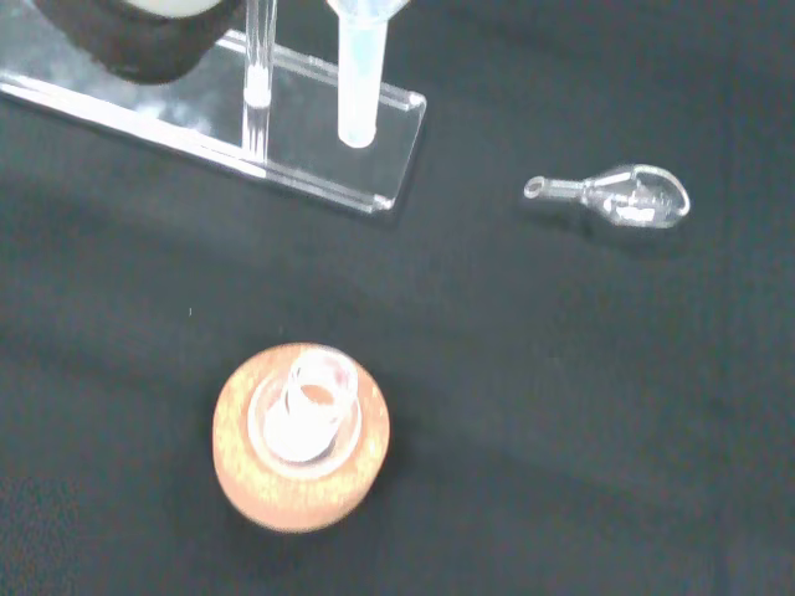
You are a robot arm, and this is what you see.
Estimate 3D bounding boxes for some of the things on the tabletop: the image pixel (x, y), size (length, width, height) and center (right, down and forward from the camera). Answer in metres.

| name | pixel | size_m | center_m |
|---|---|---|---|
| round wooden stand | [258, 486] | [0.077, 0.076, 0.038] | [-0.045, 0.067, 0.346] |

